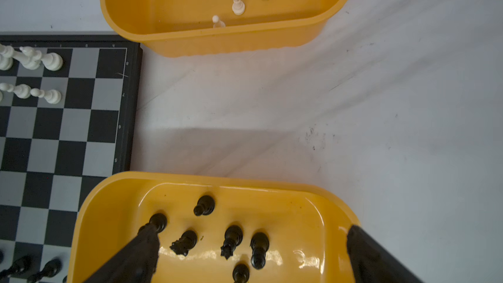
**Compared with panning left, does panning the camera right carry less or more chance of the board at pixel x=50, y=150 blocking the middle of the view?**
less

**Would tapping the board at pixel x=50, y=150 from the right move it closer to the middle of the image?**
no

